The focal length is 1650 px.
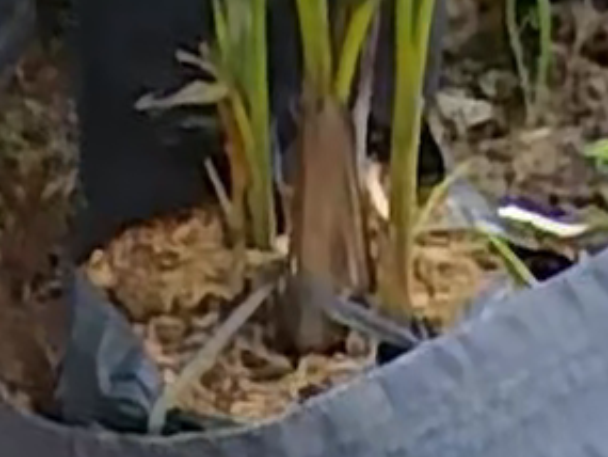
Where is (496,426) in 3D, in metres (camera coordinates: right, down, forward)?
(0.058, 0.060, 0.515)

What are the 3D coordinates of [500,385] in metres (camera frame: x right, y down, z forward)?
(0.060, 0.048, 0.517)

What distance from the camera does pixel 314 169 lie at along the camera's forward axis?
53.6 cm

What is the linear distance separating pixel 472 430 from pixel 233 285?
0.11 m

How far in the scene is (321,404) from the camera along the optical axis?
0.50 metres

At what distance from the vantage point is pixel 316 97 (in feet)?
1.66

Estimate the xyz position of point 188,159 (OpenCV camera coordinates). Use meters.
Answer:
(-0.058, -0.035, 0.826)

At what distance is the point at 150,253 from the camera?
59.5 cm

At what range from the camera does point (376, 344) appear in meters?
0.54

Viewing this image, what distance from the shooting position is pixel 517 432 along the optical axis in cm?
51.6

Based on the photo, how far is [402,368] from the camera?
19.99 inches

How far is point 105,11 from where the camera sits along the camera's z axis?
87.3 cm

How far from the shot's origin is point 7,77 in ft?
4.36

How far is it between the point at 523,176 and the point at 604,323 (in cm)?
47.7

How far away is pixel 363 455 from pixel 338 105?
0.11 metres

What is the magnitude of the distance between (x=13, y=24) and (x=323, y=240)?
859 mm
